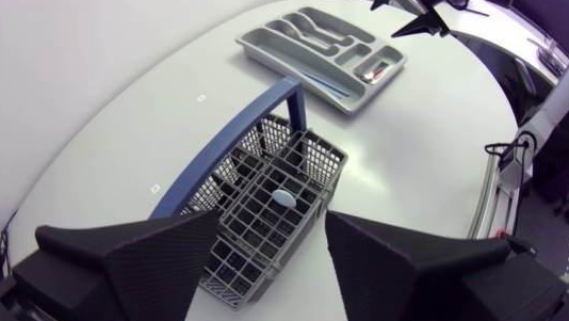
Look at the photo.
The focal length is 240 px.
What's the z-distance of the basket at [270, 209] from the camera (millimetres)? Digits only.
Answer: 252
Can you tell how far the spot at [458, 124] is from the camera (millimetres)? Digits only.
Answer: 446
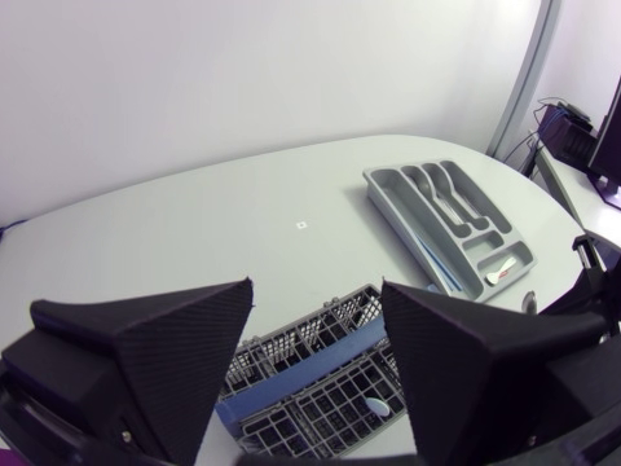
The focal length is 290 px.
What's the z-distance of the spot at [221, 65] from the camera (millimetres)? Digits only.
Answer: 523
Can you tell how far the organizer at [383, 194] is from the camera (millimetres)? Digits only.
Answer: 563
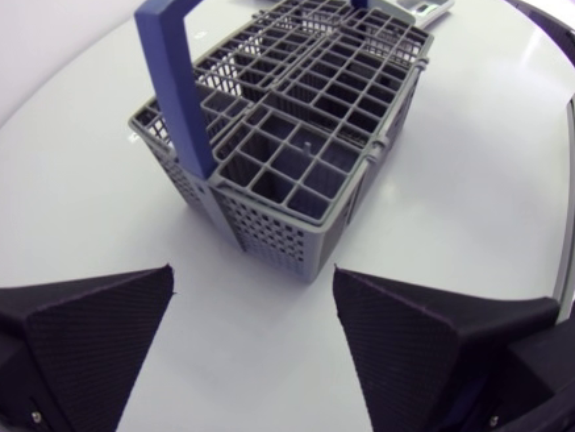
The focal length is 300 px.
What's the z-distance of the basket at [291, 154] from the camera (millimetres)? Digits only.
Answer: 153
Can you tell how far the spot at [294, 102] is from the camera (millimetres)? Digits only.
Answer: 166
